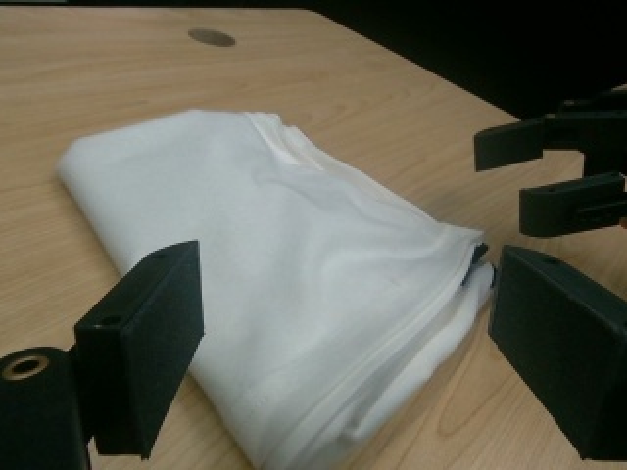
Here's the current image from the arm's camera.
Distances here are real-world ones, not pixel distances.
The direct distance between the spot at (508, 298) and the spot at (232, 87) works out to thirty-three centimetres.
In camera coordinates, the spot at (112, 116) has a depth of twenty-eight centimetres.
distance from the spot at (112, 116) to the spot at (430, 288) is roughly twenty-three centimetres
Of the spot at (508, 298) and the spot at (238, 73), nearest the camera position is the spot at (508, 298).
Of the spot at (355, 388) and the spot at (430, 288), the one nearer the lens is the spot at (355, 388).
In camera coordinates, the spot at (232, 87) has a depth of thirty-seven centimetres.
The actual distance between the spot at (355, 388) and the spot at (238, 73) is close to thirty-three centimetres.
